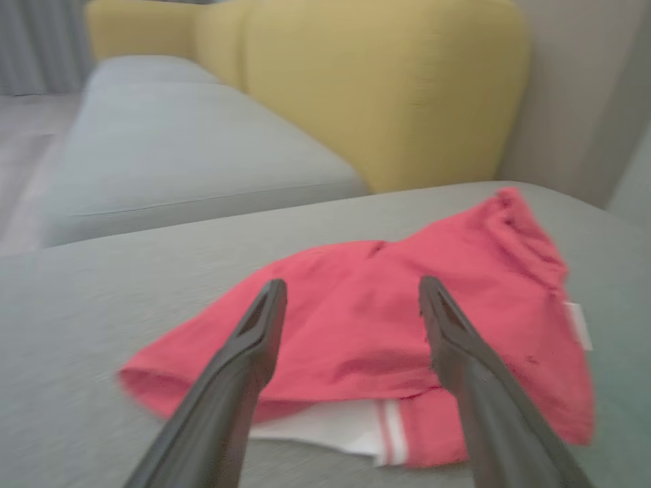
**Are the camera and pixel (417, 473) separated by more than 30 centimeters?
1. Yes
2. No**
2

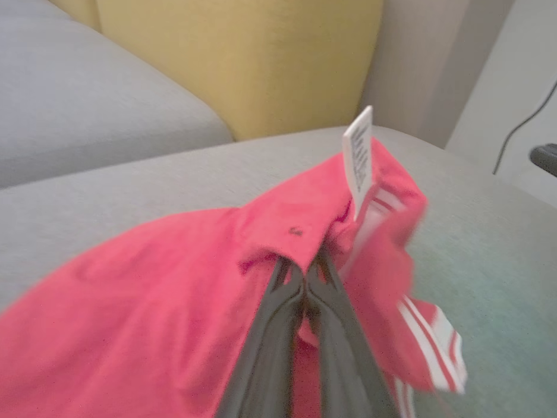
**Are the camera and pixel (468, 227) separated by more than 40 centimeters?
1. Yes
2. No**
2

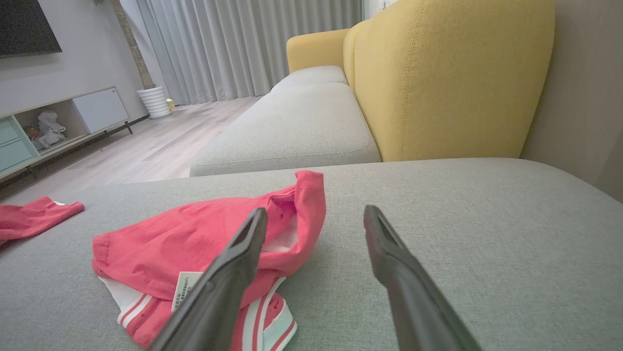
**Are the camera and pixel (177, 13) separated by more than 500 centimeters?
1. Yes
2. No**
2

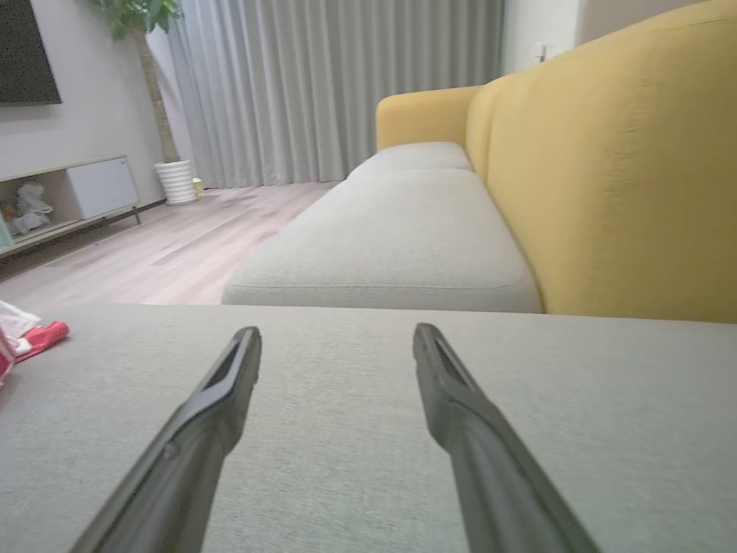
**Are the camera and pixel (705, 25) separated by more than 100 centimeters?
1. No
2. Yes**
1

